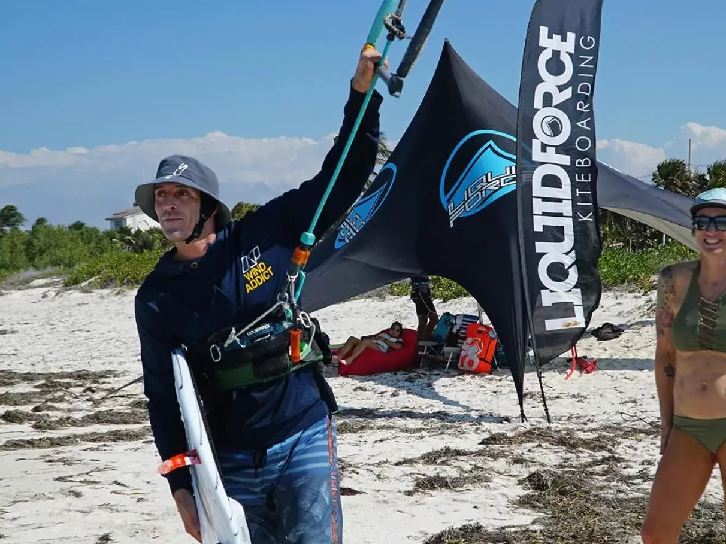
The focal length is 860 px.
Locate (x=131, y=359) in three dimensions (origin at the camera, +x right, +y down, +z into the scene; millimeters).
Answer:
(-3312, 1262, 12324)

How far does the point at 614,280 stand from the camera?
1276cm

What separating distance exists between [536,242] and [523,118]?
3.41 feet

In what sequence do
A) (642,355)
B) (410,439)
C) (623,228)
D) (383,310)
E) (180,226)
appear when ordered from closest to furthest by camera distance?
1. (180,226)
2. (410,439)
3. (642,355)
4. (383,310)
5. (623,228)

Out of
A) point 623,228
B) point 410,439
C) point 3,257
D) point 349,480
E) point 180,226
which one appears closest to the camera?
point 180,226

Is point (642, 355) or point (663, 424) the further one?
point (642, 355)

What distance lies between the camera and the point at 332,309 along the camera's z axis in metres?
15.5

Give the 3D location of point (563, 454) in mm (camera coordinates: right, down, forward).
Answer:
(1449, 1317, 6111)

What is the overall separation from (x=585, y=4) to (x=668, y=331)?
4951 mm

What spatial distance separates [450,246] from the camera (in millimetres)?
8329

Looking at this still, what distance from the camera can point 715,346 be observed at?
2.84 m

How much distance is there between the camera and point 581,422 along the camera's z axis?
23.2 ft

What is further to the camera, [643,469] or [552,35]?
[552,35]

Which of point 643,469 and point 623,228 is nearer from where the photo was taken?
point 643,469

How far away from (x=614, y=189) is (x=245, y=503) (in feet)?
24.0

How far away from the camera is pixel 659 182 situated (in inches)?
1041

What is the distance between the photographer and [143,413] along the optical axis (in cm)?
834

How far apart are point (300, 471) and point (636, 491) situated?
3.33 m

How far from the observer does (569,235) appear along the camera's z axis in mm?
7111

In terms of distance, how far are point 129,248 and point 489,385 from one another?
22.6 meters

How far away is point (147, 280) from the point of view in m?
2.64

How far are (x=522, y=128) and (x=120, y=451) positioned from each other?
4134mm

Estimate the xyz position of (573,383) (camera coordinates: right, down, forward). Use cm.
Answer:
(210, 111, 845)
